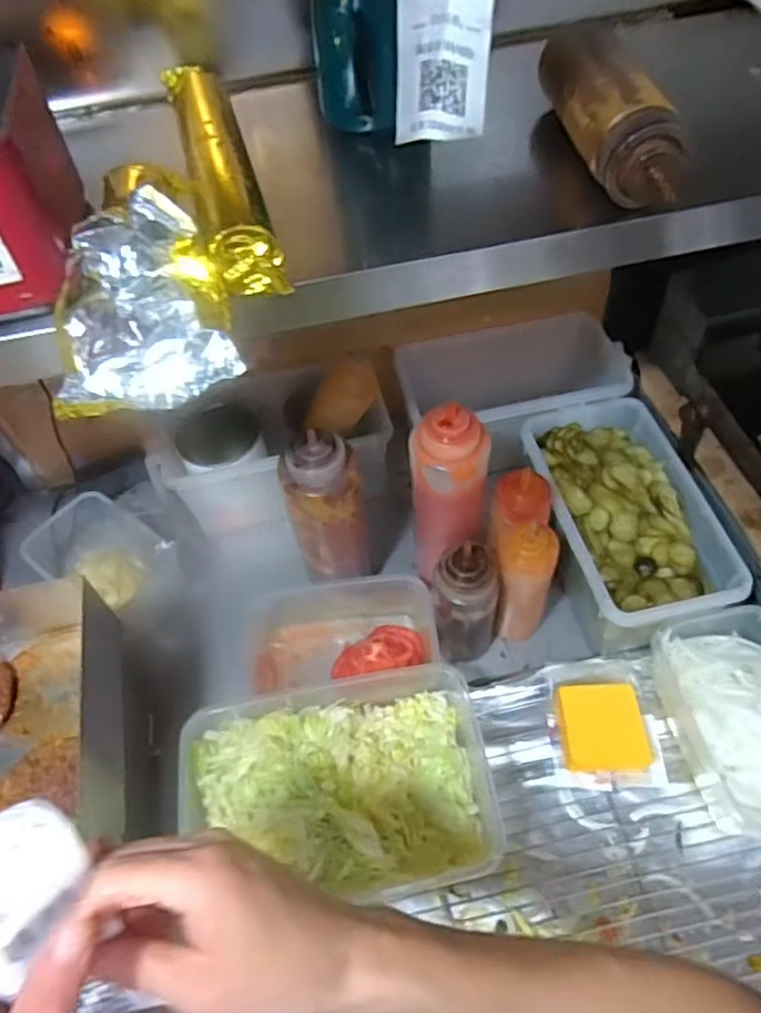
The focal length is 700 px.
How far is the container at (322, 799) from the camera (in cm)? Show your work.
Edge pixels: (178, 787), (495, 789)
Actual size ≈ 29.6 cm
Size in pixels = √((495 - 178)² + (789 - 787)²) = 317 px
Distance from the camera = focal length × actual size / size in pixels = 700 × 29.6 / 317 = 65.4 cm
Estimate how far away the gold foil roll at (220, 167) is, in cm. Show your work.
Edge pixels: (180, 66), (259, 296)
Actual size ≈ 17.2 cm
Size in pixels = √((259 - 180)² + (296 - 66)²) = 243 px
Distance from the camera = focal length × actual size / size in pixels = 700 × 17.2 / 243 = 49.5 cm
